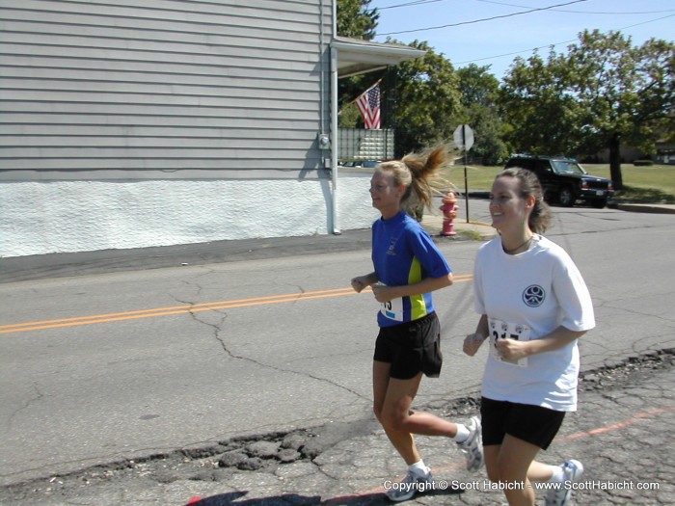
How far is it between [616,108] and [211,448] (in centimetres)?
3115

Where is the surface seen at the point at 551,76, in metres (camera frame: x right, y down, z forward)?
(9.77, -8.07, 32.34)

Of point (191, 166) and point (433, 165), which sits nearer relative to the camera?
point (433, 165)

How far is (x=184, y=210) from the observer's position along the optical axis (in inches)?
567

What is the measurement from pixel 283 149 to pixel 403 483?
1218 centimetres

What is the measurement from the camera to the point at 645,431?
472 centimetres

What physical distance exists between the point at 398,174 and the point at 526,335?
4.01ft

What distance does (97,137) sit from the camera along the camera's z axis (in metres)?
13.5

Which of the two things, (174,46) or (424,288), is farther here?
(174,46)

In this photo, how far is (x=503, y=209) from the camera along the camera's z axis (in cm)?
305

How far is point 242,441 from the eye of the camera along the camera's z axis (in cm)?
464

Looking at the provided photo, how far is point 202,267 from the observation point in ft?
38.8

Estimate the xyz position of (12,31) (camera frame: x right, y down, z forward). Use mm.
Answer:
(-5829, -3972, 12664)

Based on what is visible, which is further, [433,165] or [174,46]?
[174,46]

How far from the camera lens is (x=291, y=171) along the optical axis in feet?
50.9

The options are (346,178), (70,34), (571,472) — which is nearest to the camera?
(571,472)

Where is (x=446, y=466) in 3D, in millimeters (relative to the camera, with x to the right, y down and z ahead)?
(654, 1278, 4223)

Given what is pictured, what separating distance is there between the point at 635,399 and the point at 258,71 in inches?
455

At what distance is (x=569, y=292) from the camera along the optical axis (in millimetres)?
2949

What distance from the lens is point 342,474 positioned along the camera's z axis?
414 centimetres

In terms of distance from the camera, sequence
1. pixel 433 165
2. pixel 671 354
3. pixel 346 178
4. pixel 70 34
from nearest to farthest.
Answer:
1. pixel 433 165
2. pixel 671 354
3. pixel 70 34
4. pixel 346 178

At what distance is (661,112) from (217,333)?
1158 inches

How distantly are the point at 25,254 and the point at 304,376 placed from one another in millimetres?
8986
